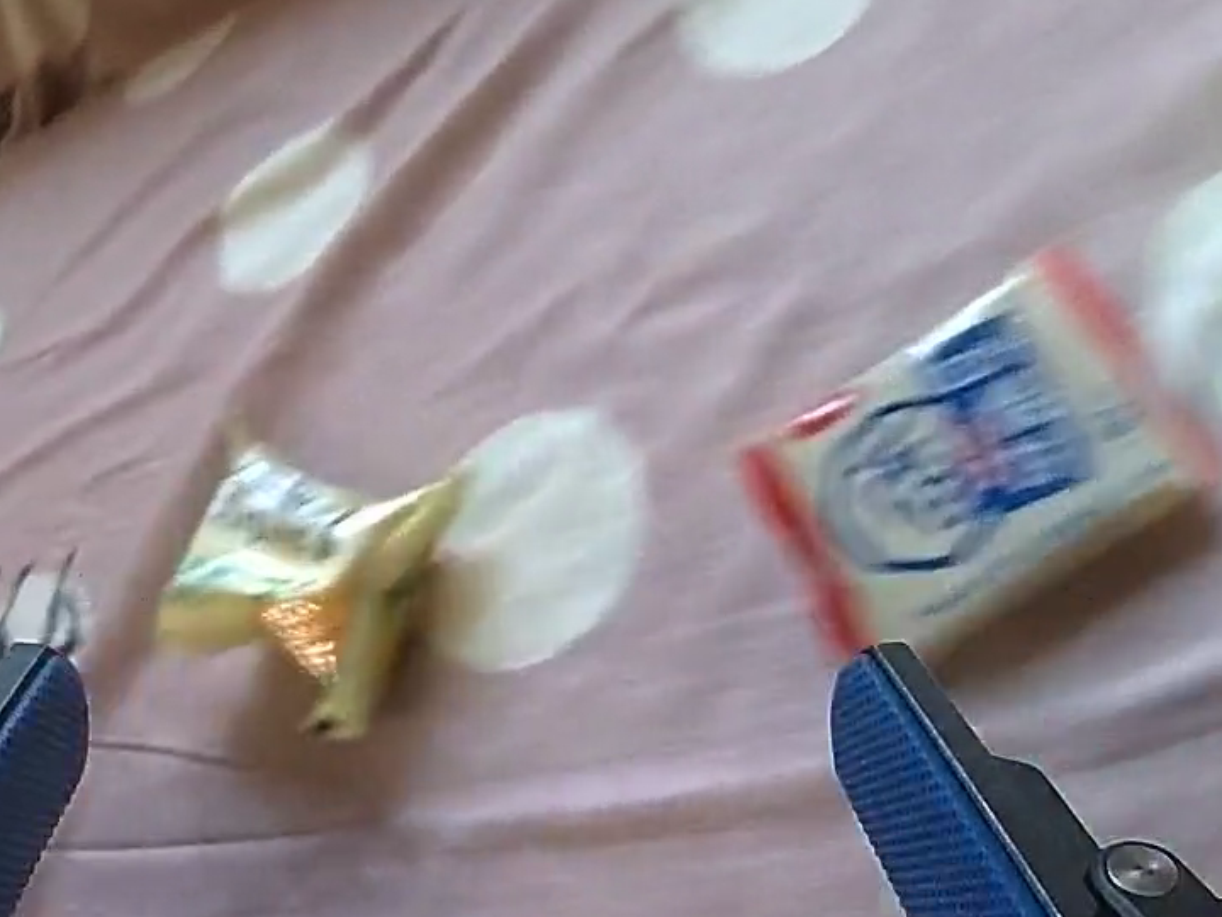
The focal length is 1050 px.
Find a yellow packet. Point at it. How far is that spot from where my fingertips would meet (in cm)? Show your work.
Where the fingertips would meet: pixel (474, 657), depth: about 12.9 cm
Yellow packet: pixel (306, 566), depth: about 24.9 cm
Forward = object depth - fingertip depth = 24.9 - 12.9 = 12.0 cm
Right of the fingertips: about -3.9 cm
Down from the fingertips: about 1.1 cm
Total distance = sqrt(forward^2 + right^2 + down^2) = sqrt(12.0^2 + (-3.9)^2 + 1.1^2) = 12.7 cm
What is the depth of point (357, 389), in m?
0.321
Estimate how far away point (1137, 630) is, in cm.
17.6
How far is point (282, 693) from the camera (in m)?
0.280
